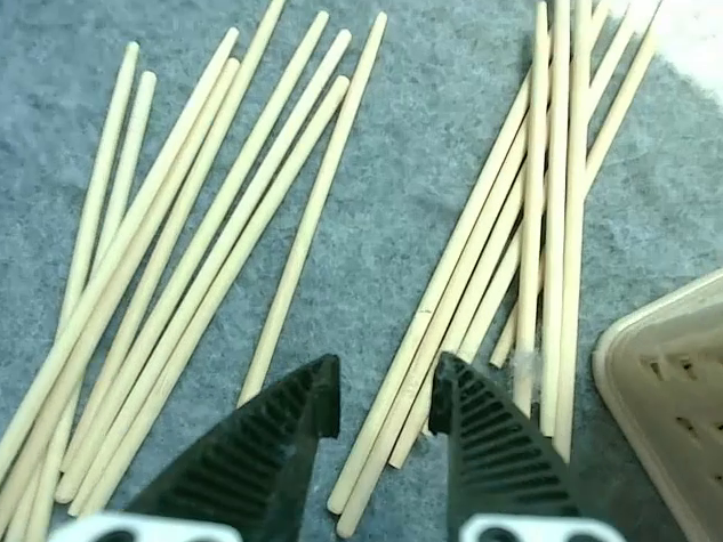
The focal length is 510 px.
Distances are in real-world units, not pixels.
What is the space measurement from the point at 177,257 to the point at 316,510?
0.322 ft

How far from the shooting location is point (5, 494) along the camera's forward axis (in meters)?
0.159

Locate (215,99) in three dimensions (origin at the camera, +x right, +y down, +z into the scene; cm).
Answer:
(-5.6, -6.5, 19.9)

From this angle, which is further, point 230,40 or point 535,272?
point 230,40

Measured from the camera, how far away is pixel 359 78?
19.9 centimetres

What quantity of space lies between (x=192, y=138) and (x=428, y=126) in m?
0.089

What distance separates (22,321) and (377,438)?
129 mm

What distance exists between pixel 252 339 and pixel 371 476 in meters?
0.060

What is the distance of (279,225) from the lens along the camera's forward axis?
188mm

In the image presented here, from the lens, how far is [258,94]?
20.2 cm

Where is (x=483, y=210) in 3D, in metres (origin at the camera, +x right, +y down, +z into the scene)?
(0.044, -0.022, 0.184)

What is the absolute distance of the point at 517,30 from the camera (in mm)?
206

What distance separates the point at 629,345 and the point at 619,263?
0.035 m

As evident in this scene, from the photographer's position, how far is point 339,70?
0.204 metres

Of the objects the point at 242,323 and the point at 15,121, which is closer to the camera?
the point at 242,323

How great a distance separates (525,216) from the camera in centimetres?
18.2

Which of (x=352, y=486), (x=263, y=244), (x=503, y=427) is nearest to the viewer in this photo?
(x=503, y=427)

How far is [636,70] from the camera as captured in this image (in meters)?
0.197

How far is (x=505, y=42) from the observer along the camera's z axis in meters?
0.205

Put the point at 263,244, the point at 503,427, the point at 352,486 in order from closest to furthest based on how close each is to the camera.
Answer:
the point at 503,427
the point at 352,486
the point at 263,244

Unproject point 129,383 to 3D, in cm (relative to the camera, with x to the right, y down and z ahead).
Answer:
(-7.6, 3.7, 17.2)

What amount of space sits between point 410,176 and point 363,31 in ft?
0.216
